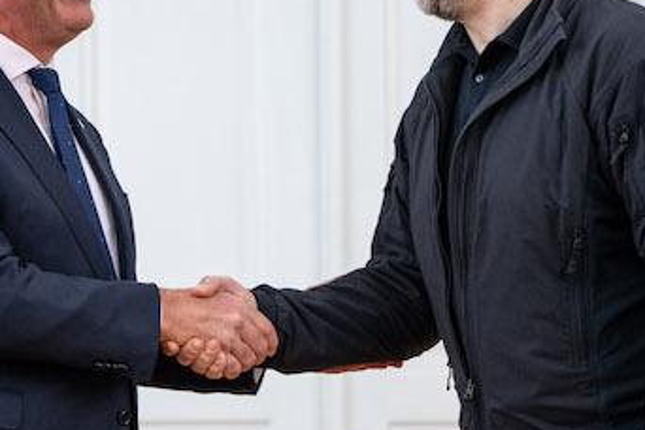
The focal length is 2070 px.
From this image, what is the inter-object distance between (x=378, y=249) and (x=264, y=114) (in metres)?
1.63

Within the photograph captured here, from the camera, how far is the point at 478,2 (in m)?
3.03

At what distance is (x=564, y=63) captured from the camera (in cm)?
284

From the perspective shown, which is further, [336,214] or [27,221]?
[336,214]

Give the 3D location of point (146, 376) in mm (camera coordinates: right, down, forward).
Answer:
(-238, 217, 2784)

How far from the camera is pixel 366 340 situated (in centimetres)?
330

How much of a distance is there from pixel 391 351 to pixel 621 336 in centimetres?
63

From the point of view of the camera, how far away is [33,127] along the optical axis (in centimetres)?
287

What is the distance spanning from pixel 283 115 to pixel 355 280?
169 centimetres

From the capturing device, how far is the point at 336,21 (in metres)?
4.98

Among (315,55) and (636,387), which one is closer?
(636,387)

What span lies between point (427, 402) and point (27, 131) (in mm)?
2243

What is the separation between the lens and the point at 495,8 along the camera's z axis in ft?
9.90

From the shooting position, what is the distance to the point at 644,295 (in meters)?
2.78

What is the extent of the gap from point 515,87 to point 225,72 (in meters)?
2.21

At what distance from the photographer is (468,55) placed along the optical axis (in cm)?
304

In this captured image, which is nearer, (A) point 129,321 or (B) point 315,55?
(A) point 129,321

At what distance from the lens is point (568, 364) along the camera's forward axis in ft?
9.08

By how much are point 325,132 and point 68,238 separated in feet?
7.19

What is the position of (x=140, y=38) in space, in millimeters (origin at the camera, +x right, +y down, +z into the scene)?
(-441, -427, 4993)

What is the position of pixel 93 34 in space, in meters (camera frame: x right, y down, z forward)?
(-0.55, -0.44, 4.97)
